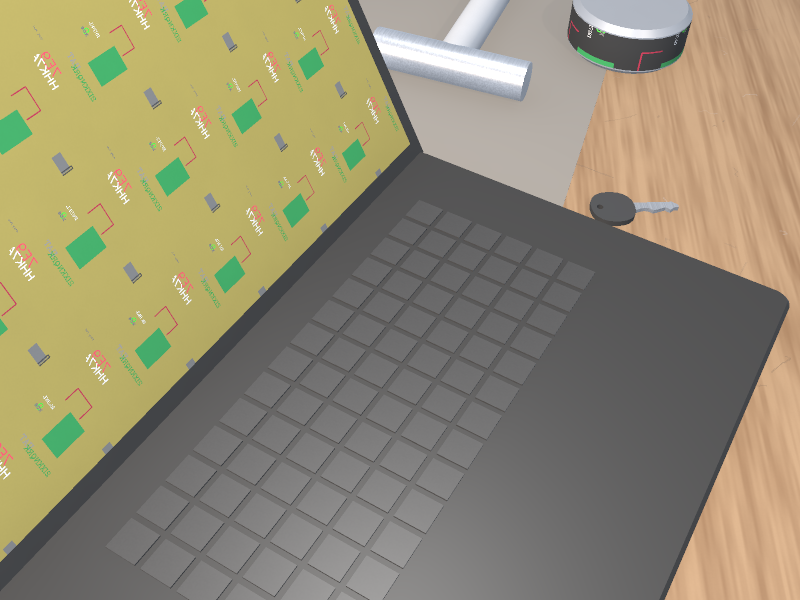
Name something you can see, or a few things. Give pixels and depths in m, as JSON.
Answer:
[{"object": "can", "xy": [629, 33], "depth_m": 0.651}, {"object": "hammer", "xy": [459, 54], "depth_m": 0.640}]

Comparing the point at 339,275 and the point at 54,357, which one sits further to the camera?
the point at 339,275

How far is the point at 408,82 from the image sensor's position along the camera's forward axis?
2.164 ft

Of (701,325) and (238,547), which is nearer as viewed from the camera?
(238,547)

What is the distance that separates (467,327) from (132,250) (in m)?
0.170

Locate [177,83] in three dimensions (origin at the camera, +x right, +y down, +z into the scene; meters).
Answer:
(-0.104, -0.102, 0.445)

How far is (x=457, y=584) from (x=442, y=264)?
188mm

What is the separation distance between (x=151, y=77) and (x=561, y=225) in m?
0.241

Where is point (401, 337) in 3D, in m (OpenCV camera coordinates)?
(0.001, 0.019, 0.481)

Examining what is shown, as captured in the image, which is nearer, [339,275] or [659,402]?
[659,402]

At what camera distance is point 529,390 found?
0.461 m

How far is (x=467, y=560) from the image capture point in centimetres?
39.8

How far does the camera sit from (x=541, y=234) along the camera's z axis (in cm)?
53.8

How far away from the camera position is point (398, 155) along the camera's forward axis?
22.43 inches

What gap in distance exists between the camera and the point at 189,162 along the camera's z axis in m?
0.451

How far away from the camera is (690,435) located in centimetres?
44.6

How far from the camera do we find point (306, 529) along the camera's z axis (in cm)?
40.5

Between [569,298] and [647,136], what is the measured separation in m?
0.179
